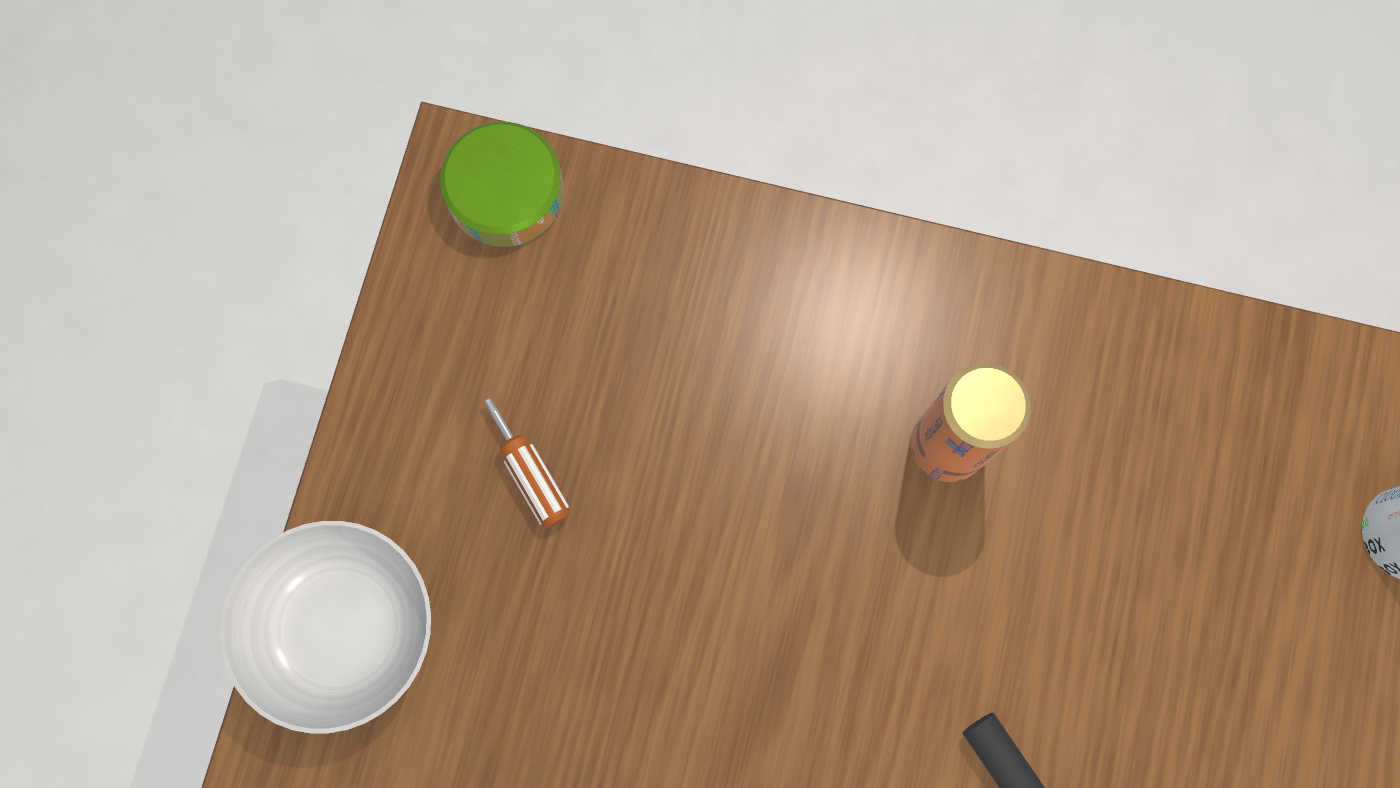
**How much more depth does pixel (1097, 164) have than the can located at (502, 184)?
(A) 33.6 cm
(B) 73.3 cm
(C) 159.8 cm**
(B)

**Determine whether the bowl located at (325, 627) is positioned at a distance of less than 50 cm from the camera.
(A) Yes
(B) No**
(B)

**Depth reading at the screwdriver located at (531, 475)?
(A) 91.2 cm
(B) 27.2 cm
(C) 49.8 cm**
(A)

**Is pixel (1057, 157) in excess of 300 cm from the lens?
(A) Yes
(B) No**
(B)

**Which is closer: pixel (982, 378), pixel (499, 132)?
(A) pixel (499, 132)
(B) pixel (982, 378)**
(B)

**Is pixel (247, 249) at a shallower depth than pixel (418, 648)?
(A) Yes
(B) No**
(B)

**How far would I have to move to get from the can located at (502, 184) to the screwdriver located at (531, 475) in a straight line?
(A) 41.2 cm
(B) 82.2 cm
(C) 164.0 cm
(D) 20.7 cm**
(D)

